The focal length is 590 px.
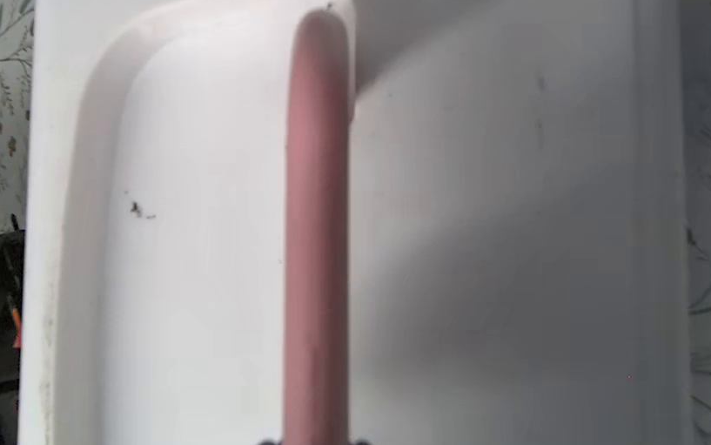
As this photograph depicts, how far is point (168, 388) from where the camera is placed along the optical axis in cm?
13.6

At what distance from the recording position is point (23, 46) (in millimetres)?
505

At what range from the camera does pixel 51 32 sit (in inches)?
5.22

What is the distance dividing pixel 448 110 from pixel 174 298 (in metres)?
0.07

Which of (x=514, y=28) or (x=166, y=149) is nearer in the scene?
(x=514, y=28)

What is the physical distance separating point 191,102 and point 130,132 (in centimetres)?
1.8

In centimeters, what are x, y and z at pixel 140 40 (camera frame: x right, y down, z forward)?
(-5.1, -4.0, 13.1)

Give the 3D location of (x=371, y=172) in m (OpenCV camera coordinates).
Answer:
(0.003, -0.010, 0.118)

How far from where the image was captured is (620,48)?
10.3 cm

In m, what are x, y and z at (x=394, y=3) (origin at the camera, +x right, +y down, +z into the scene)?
(0.007, -0.041, 0.113)

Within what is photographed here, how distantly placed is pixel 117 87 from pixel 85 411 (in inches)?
2.82

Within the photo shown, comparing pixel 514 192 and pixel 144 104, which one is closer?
pixel 514 192

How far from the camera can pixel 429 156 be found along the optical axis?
114mm

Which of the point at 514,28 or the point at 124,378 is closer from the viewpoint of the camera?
the point at 514,28

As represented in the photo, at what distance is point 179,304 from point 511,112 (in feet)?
0.27

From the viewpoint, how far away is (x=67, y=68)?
13.2cm

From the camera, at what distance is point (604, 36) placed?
10.3 centimetres

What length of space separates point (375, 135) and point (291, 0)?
3.4cm

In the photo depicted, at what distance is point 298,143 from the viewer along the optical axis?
69 millimetres

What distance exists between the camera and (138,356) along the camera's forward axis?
0.14 metres
